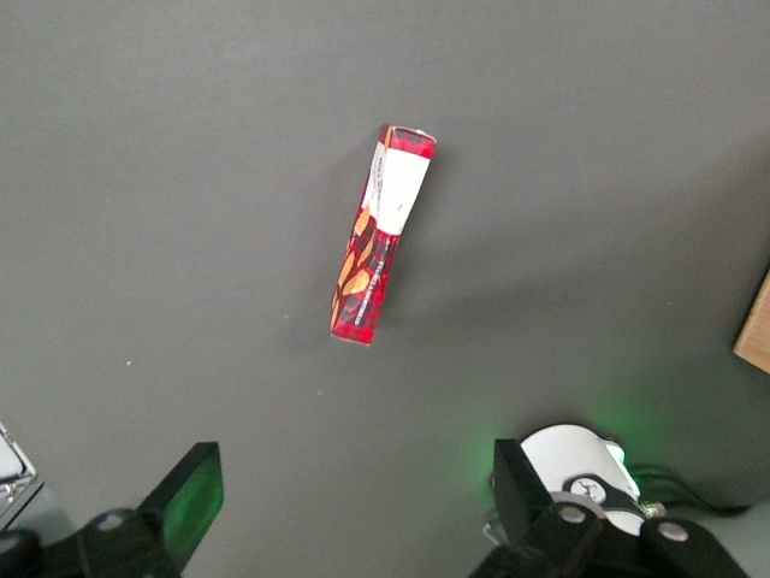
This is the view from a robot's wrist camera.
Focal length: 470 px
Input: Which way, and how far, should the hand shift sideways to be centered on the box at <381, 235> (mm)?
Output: 8 millimeters to the right.
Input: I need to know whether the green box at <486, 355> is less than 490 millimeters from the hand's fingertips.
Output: I can't tell, because I don't see any green box.
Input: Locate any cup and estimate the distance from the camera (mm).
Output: The camera can't see the cup from here.
